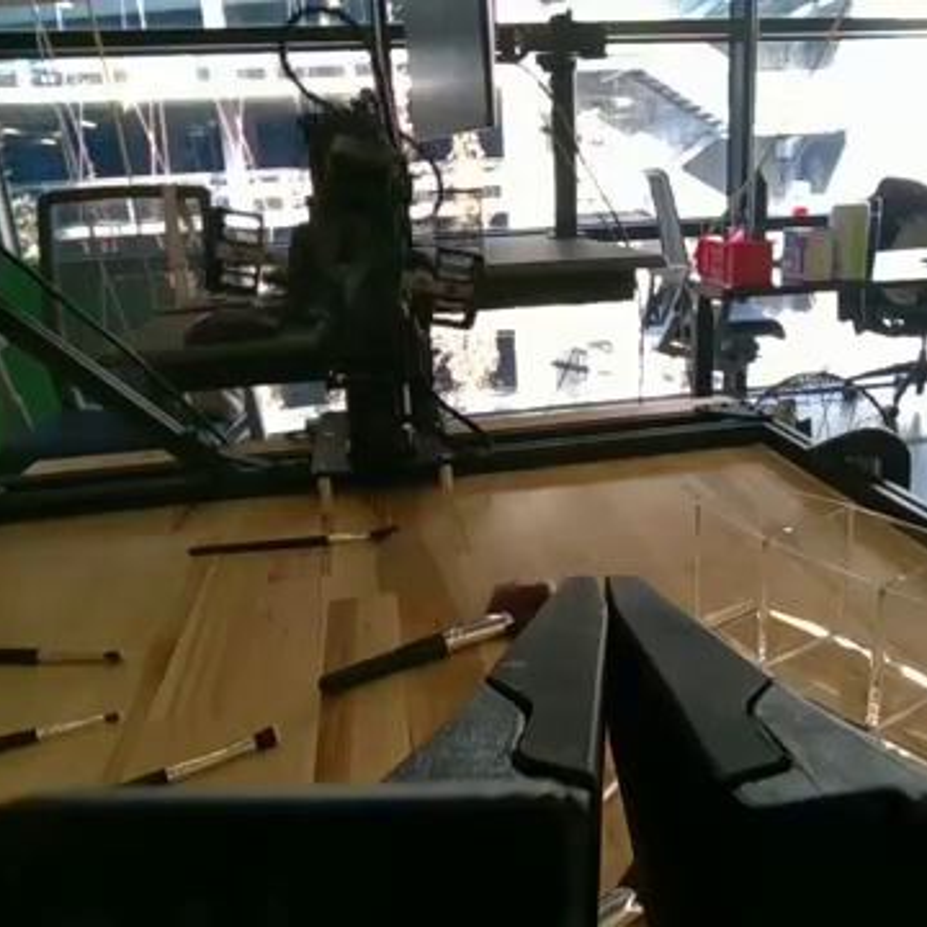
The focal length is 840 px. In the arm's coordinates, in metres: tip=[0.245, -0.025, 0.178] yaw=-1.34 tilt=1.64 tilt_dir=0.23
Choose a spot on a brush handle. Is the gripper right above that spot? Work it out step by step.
Brush handle: at (426, 647)
Spot straight below the gripper: below the image
Gap right in the image ~ -0.080 m
Gap up in the image ~ 0.319 m
Image right, in the arm's axes = (cos(yaw), sin(yaw)) = (cos(-1.34), sin(-1.34)) = (0.229, -0.973)
Image up, in the arm's axes = (-sin(yaw), cos(yaw)) = (0.973, 0.229)
Move = gap right * image right + gap up * image up = -0.080 * (0.229, -0.973) + 0.319 * (0.973, 0.229) = (0.292, 0.151) m
New position = tip + move = (0.245, -0.025) + (0.292, 0.151) = (0.537, 0.126) m
Length of the move = sqrt(0.292**2 + 0.151**2) = 0.329 m
Lined up (within 0.02 m)? 0.329 >= 0.02, so no
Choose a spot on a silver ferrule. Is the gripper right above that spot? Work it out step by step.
Silver ferrule: at (482, 629)
Spot straight below the gripper: below the image
Gap right in the image ~ -0.050 m
Gap up in the image ~ 0.343 m
Image right, in the arm's axes = (cos(yaw), sin(yaw)) = (cos(-1.34), sin(-1.34)) = (0.229, -0.973)
Image up, in the arm's axes = (-sin(yaw), cos(yaw)) = (0.973, 0.229)
Move = gap right * image right + gap up * image up = -0.050 * (0.229, -0.973) + 0.343 * (0.973, 0.229) = (0.322, 0.127) m
New position = tip + move = (0.245, -0.025) + (0.322, 0.127) = (0.567, 0.102) m
Length of the move = sqrt(0.322**2 + 0.127**2) = 0.346 m
Lined up (within 0.02 m)? 0.346 >= 0.02, so no
